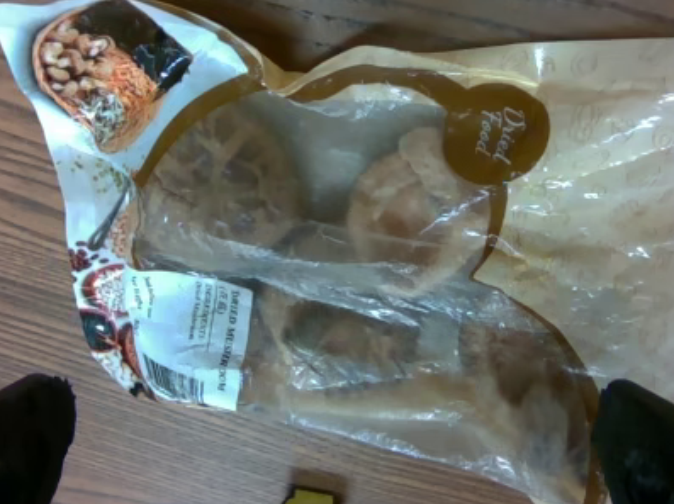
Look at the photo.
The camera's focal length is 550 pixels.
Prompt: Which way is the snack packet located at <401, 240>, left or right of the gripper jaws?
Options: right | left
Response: right

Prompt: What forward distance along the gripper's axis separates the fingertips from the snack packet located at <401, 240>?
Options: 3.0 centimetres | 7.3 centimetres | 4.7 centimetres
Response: 4.7 centimetres

